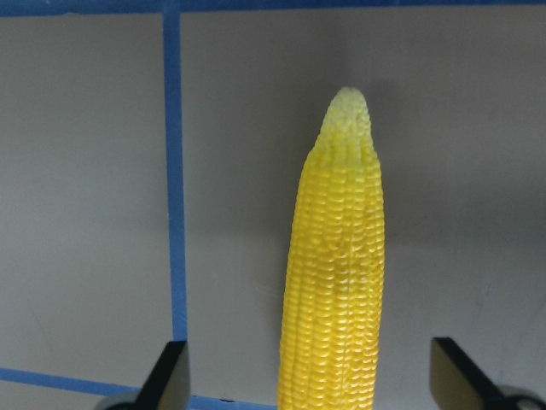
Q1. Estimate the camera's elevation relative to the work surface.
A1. 215 mm

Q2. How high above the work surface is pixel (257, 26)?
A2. 0 mm

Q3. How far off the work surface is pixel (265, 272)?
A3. 0 mm

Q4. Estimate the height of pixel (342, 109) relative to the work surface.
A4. 26 mm

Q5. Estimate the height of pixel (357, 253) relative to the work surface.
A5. 39 mm

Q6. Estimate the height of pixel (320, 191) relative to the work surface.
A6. 35 mm

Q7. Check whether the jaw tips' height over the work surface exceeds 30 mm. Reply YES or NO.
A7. YES

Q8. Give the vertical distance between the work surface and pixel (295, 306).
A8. 37 mm

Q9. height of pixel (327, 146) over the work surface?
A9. 29 mm

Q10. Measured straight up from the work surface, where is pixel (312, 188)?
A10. 33 mm

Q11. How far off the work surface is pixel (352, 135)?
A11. 29 mm

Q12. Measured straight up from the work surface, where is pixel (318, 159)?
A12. 30 mm

